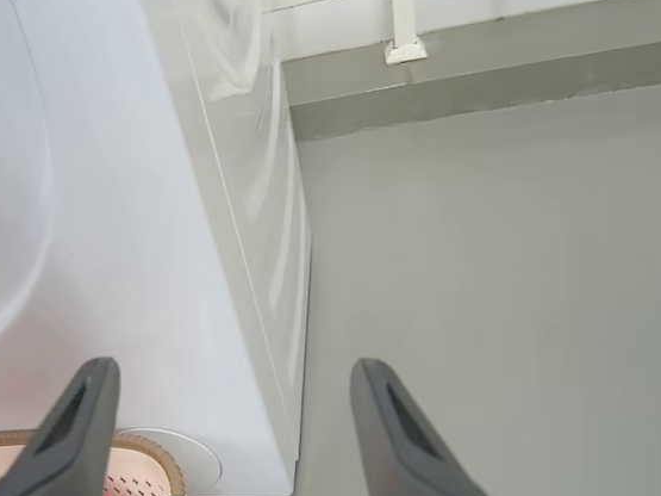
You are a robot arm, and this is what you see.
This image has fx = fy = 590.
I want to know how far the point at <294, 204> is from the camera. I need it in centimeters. I'd estimate 77.1 cm.
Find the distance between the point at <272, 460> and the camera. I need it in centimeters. It's 50.3 cm away.
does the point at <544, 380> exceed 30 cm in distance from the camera Yes
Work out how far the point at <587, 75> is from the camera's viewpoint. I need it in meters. The point at <587, 75> sits about 1.180 m away.
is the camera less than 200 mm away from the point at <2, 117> No
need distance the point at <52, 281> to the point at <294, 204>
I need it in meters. Roughly 0.423 m.
